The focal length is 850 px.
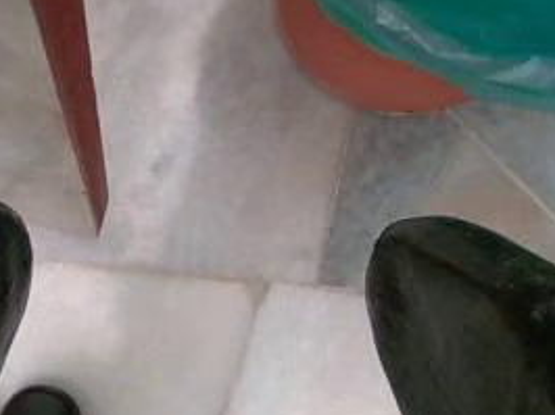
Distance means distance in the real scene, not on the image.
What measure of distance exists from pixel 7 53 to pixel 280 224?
52.5cm

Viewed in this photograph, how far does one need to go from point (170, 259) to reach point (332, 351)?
0.463 feet

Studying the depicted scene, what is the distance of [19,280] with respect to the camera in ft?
0.330

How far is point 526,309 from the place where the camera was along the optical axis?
7.6 cm

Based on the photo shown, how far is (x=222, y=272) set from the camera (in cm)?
65.0

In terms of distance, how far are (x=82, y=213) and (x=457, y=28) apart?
20.4cm

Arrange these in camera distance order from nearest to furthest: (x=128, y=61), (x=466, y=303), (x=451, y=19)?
(x=466, y=303) → (x=451, y=19) → (x=128, y=61)

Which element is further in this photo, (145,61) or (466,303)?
(145,61)

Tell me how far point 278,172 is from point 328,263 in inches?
3.15

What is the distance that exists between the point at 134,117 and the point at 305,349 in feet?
0.725

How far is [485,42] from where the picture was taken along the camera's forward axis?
41.3cm

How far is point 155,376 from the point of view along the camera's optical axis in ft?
2.088

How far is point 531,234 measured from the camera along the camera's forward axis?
68.8 centimetres

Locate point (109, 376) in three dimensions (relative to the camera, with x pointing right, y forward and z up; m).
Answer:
(-0.128, 0.632, -0.129)

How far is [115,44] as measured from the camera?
0.653 meters

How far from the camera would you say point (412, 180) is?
2.218ft

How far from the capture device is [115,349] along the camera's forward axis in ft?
2.080

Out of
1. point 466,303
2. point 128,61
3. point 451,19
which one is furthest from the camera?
point 128,61

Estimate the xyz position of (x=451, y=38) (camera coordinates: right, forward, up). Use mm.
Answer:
(80, 412, 79)

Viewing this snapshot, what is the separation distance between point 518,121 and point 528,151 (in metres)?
0.024

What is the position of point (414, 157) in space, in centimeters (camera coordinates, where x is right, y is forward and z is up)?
(10.2, 67.8, 3.9)

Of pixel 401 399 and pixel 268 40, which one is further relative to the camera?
pixel 268 40
